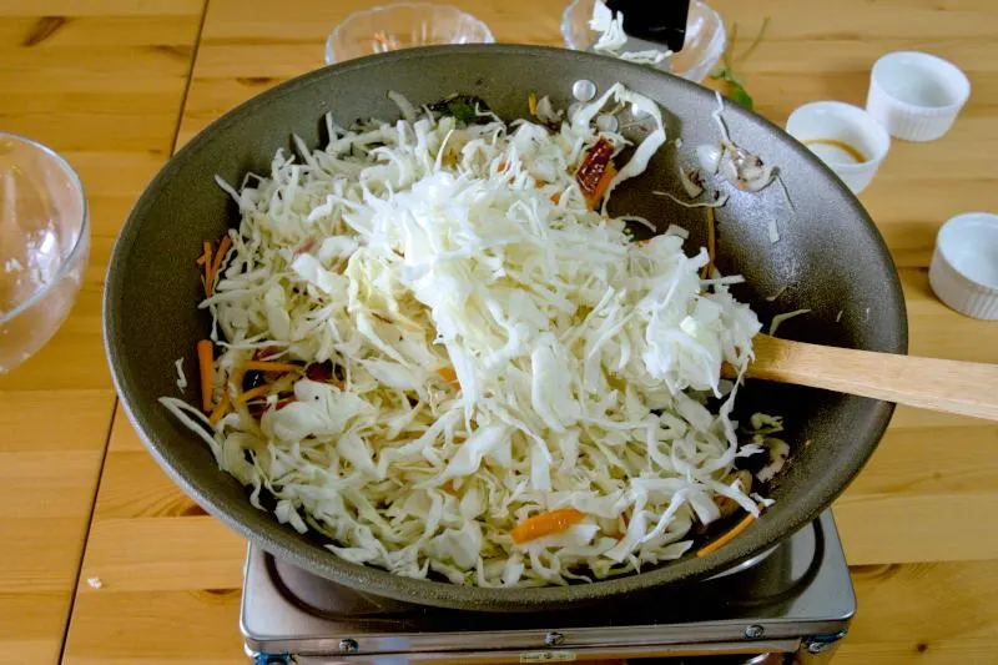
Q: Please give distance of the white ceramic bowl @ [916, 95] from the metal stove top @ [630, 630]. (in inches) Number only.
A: 17.9
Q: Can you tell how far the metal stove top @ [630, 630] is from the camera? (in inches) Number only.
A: 24.3
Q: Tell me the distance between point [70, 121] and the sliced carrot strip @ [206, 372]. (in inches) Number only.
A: 11.7
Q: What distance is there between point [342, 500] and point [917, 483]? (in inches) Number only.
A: 11.9
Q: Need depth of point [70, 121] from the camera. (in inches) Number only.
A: 34.6
